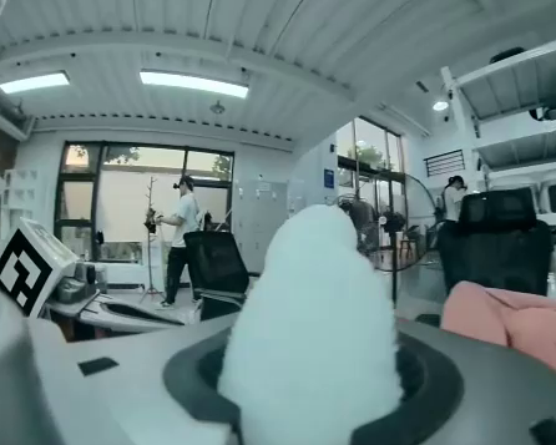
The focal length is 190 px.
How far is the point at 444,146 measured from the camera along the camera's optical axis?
17.259 ft

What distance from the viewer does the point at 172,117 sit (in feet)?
10.467

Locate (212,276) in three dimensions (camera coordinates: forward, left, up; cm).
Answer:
(120.9, 43.1, -34.6)

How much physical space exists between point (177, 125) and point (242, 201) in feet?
6.631

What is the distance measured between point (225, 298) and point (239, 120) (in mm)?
3354

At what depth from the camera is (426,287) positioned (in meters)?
1.745

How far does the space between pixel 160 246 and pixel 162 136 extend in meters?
2.160

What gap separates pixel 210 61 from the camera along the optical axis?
186.6 centimetres

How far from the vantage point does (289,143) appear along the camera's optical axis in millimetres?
4107

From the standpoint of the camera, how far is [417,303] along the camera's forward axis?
4.888 ft

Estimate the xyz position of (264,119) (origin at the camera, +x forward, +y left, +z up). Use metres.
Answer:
(3.267, 0.288, 1.904)

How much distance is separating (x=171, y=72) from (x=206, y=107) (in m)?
1.304

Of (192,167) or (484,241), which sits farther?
(192,167)

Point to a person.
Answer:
(180, 237)

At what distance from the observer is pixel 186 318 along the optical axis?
2.010 m

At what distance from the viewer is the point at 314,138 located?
349.0cm

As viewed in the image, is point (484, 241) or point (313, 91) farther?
point (313, 91)

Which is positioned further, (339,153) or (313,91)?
(339,153)
